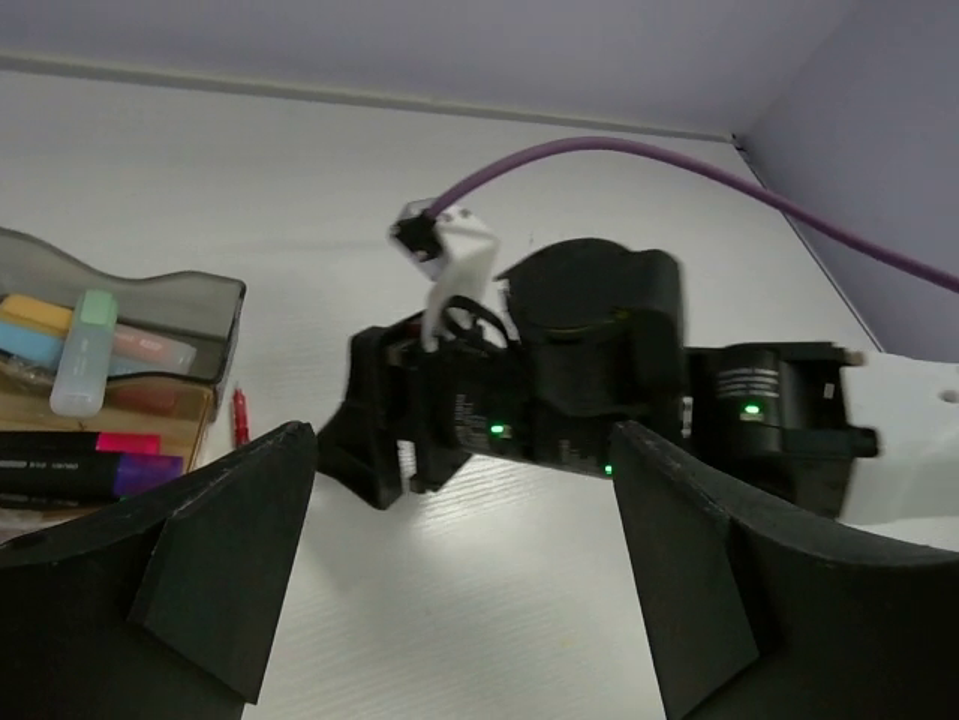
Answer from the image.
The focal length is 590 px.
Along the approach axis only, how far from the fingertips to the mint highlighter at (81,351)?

The remaining forward travel before the fingers are even with the mint highlighter at (81,351) is 5.3 inches.

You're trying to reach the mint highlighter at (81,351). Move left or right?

To reach the mint highlighter at (81,351), the hand has to go left.

